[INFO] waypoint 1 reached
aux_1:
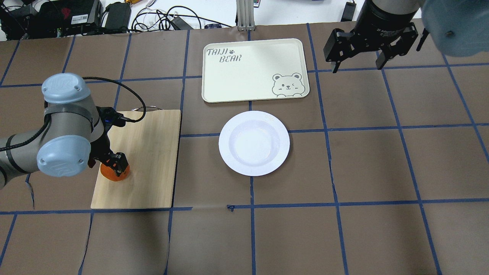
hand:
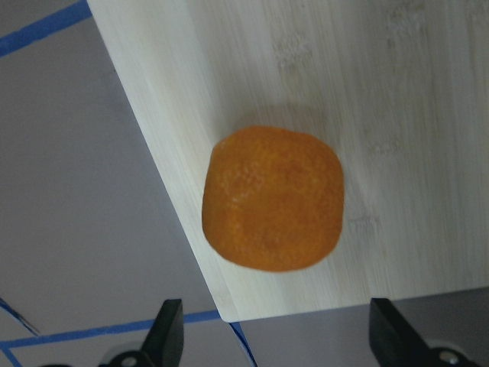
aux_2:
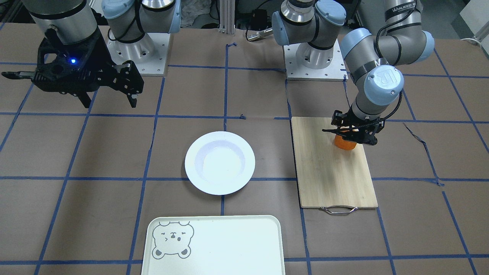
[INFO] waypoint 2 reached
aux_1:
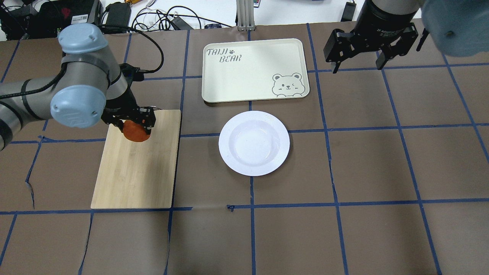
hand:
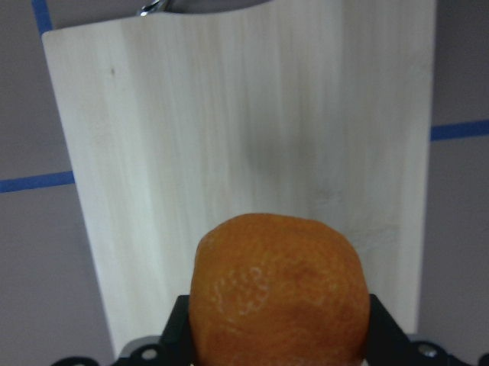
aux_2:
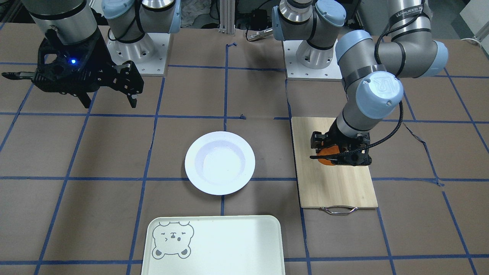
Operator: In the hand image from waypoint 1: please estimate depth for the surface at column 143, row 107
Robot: 0.216m
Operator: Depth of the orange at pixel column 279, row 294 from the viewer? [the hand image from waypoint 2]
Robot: 0.141m
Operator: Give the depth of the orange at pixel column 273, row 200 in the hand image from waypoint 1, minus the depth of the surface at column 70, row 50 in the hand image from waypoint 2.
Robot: -0.081m
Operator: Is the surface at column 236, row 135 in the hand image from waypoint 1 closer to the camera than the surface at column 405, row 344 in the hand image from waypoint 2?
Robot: No
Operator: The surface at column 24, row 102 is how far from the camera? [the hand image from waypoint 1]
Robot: 0.237m
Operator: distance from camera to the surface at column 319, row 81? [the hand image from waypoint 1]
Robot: 0.196m
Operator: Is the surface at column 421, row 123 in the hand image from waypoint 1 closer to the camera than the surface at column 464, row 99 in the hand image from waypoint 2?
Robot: Yes
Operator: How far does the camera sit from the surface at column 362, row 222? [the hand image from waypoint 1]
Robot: 0.227m
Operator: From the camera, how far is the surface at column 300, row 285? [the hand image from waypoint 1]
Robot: 0.255m
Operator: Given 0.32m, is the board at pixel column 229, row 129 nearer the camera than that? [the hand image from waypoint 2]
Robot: Yes
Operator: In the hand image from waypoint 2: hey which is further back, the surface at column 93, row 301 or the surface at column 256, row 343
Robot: The surface at column 93, row 301
